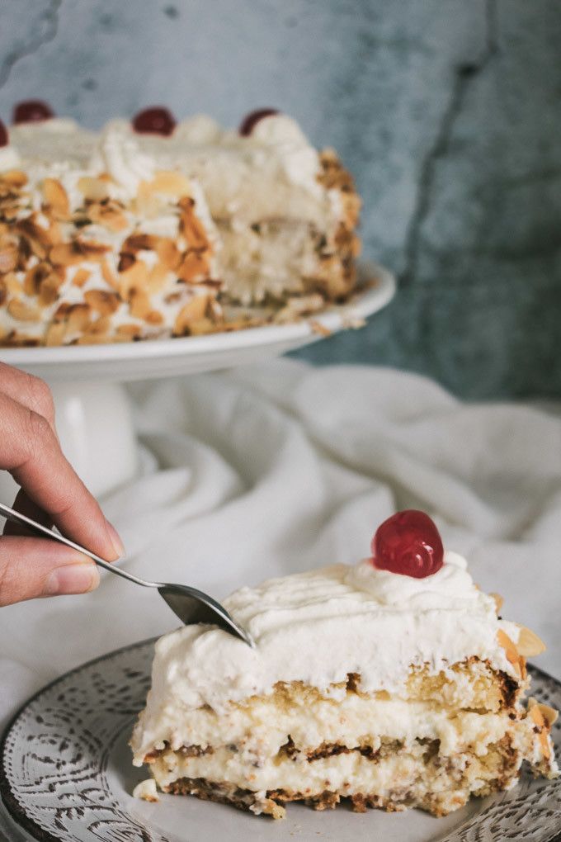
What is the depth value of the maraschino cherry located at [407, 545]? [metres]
0.431 metres
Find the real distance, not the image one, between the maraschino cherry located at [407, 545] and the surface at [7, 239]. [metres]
0.209 metres
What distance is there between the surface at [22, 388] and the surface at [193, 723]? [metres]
0.098 metres
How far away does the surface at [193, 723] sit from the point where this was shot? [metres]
0.417 metres
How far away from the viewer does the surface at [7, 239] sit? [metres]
0.567 metres
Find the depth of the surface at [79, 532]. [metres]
0.408 metres
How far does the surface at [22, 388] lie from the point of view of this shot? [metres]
0.436 metres
